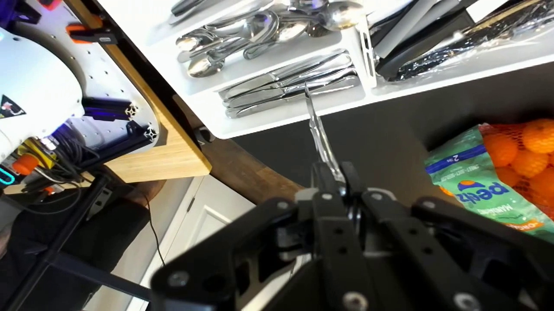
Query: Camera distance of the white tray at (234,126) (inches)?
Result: I'd say 22.1 in.
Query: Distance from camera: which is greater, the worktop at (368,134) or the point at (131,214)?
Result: The point at (131,214) is deeper.
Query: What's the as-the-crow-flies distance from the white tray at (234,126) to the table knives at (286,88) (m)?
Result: ~0.125 m
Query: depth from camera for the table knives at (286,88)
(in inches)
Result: I'd estimate 19.4 in.
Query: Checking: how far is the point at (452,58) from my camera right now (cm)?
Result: Its depth is about 37.7 cm.
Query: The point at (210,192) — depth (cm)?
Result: Depth: 208.1 cm.
